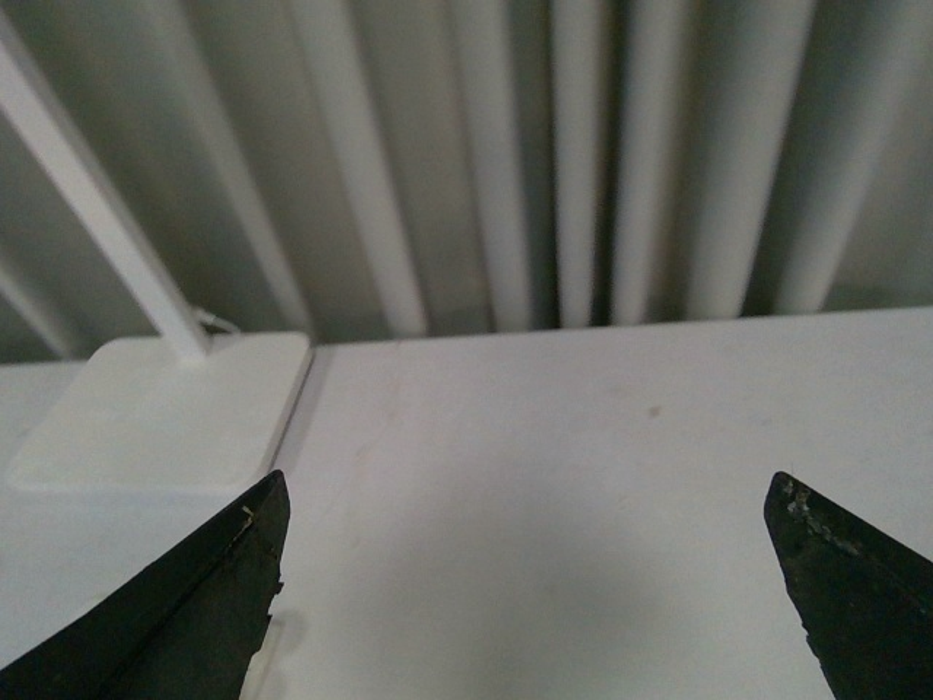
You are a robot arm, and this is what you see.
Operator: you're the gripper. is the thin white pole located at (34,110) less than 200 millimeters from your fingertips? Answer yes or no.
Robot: no
